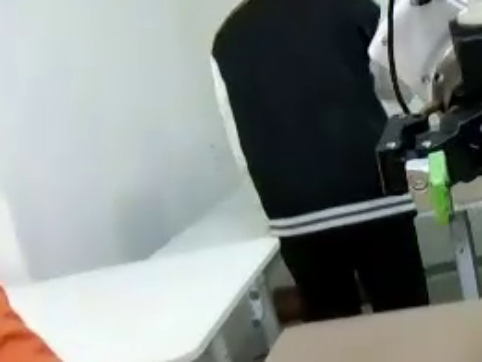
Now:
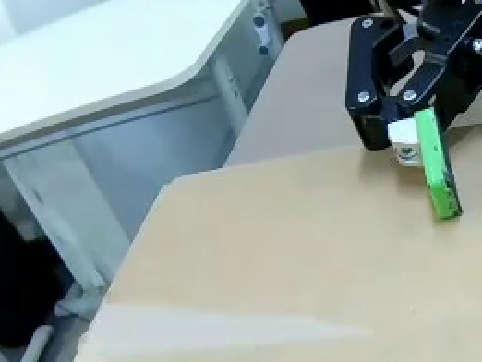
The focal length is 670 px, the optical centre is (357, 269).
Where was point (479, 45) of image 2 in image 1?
moved
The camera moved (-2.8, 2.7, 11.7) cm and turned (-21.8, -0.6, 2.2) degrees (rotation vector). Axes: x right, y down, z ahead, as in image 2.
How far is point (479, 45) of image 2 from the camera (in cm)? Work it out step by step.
Same point in image 1: it moved, so can't triangulate
Depth ~ 28.2 cm
